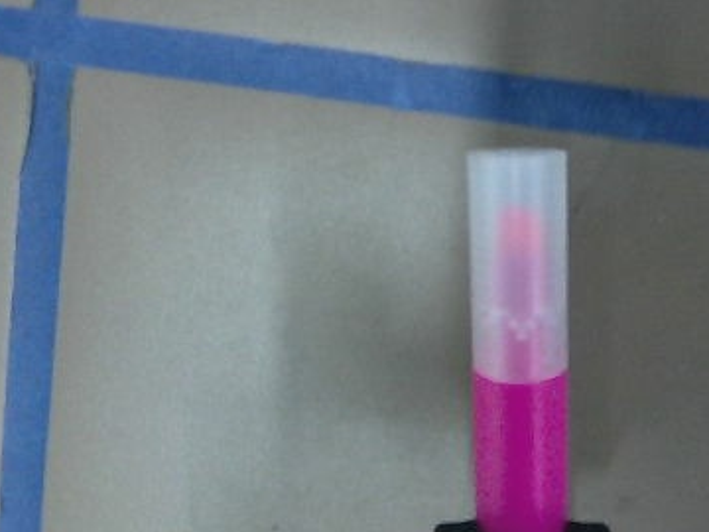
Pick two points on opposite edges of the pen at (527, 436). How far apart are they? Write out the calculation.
Actual size ≈ 1.5 cm
Edge pixels: (475, 436), (565, 436)
Size in pixels = 565 - 475 = 90 px
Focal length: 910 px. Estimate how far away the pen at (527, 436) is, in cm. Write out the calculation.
Depth = focal length · actual size / size in pixels = 910 · 1.5 / 90 = 15.2 cm
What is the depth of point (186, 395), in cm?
20.2
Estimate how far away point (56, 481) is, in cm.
20.5
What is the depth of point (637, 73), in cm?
18.9
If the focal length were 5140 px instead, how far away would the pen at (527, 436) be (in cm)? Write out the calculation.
Depth = focal length · actual size / size in pixels = 5140 · 1.5 / 90 = 85.7 cm
